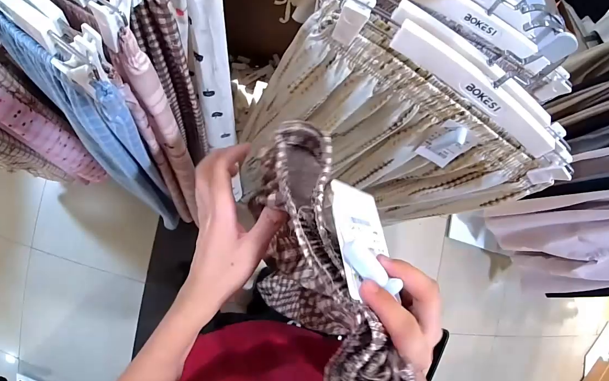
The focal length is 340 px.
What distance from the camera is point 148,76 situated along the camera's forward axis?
0.274 meters

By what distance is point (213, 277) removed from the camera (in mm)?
276

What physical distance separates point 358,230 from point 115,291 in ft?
4.234

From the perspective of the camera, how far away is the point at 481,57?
0.891 feet

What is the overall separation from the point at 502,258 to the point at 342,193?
6.351 feet

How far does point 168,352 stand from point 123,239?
1.041m

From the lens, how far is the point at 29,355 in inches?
44.26

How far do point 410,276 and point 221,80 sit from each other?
400mm

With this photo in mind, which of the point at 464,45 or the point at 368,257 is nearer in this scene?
the point at 368,257

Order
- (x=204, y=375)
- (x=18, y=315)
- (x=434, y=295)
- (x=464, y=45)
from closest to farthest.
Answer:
(x=434, y=295)
(x=464, y=45)
(x=204, y=375)
(x=18, y=315)

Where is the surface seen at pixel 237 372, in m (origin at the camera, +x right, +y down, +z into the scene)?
(-0.071, 0.214, 0.349)

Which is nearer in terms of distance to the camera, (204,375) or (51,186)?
(204,375)

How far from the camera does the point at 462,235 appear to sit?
1.716 metres

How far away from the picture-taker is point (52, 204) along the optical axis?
1.225 meters

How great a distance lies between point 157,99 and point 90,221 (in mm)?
1118

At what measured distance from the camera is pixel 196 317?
279 mm

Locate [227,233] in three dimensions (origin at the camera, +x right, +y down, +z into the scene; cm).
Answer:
(-6.7, 3.7, 28.6)

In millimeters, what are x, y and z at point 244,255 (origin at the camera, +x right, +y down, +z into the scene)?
(-51, 56, 282)

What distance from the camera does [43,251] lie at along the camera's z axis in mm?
1151

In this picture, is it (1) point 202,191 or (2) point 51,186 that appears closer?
(1) point 202,191

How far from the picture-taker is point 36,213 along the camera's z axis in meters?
1.206

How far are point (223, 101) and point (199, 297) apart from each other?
357mm

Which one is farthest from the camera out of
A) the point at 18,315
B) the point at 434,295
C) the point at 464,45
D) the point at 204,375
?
the point at 18,315
